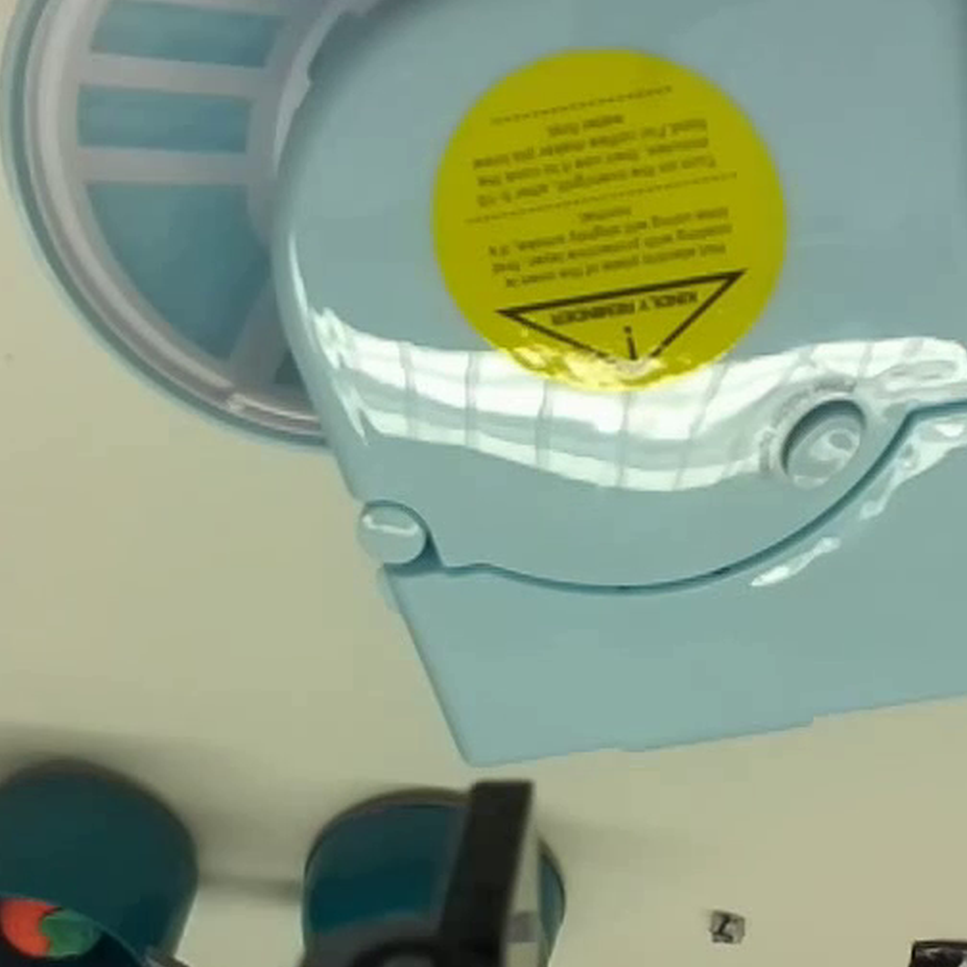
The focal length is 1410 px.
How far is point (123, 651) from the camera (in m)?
0.60
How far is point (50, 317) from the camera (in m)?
0.50
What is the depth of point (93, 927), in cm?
64.3
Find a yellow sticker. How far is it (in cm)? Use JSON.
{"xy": [607, 190], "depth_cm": 25.2}
